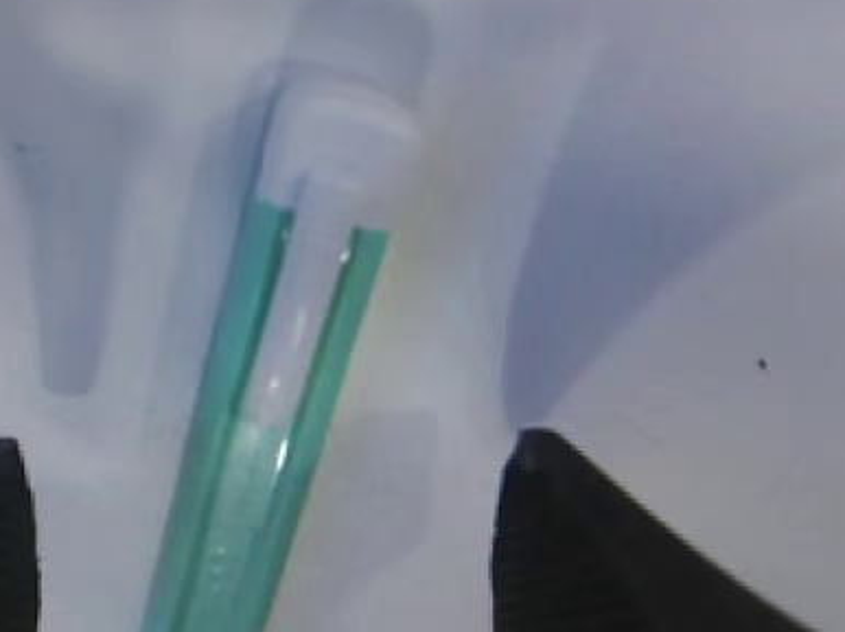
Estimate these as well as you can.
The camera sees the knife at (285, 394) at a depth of 0.12 metres.
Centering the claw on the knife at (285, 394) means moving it 0.00 metres to the right and 0.01 metres up.
